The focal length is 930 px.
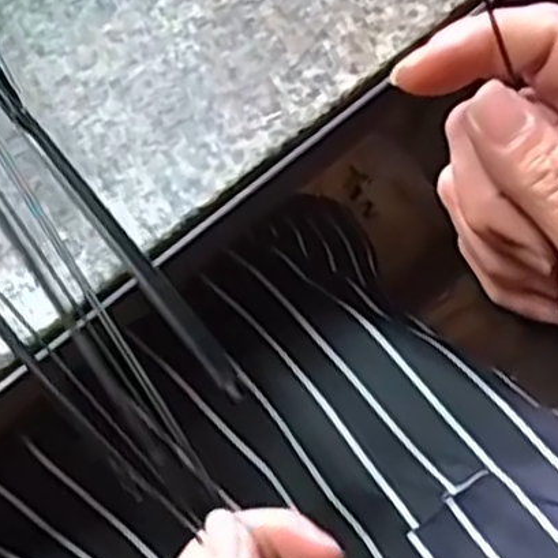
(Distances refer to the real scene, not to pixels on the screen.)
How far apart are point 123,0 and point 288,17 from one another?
0.232ft

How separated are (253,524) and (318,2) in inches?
8.64

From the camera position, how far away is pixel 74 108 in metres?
0.373

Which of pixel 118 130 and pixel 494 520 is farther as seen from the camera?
pixel 494 520

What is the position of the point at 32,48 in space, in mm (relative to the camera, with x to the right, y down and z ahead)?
(-103, -96, 382)

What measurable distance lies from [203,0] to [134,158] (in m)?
0.079

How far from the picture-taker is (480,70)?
0.745ft

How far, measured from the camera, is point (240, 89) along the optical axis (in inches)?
14.81

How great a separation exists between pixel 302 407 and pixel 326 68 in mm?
172

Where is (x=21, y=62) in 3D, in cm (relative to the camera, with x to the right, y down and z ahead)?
(-10.6, -9.0, 38.0)

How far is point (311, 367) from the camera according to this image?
0.471 metres

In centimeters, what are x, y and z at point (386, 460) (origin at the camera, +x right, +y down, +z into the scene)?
(5.2, 8.6, 45.1)

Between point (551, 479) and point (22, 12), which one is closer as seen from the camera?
point (22, 12)

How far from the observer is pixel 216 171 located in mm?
364

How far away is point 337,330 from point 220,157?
0.151m

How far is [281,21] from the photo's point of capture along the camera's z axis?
386 millimetres

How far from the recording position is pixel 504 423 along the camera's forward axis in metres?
0.456

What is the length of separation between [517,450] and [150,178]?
223 mm

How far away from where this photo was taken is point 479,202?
23.9cm

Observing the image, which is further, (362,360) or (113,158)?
(362,360)

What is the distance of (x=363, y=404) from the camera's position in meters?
0.468
